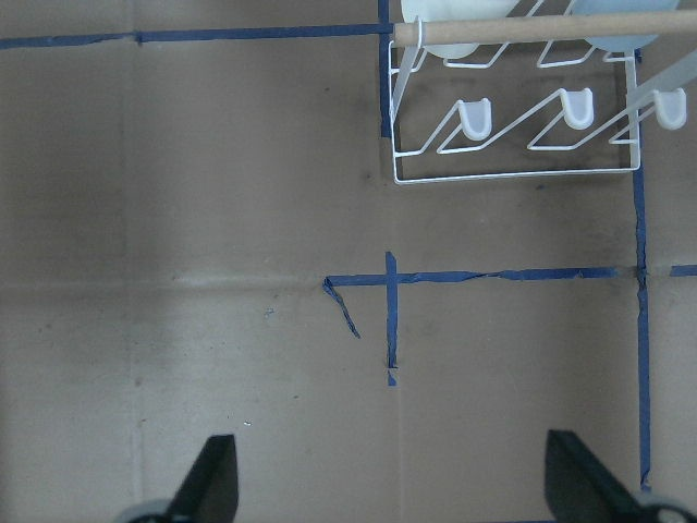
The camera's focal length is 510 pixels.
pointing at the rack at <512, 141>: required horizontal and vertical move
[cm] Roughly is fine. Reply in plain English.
Adjust 14 cm right and 14 cm up.
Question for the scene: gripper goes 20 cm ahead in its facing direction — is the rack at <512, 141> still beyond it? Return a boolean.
True
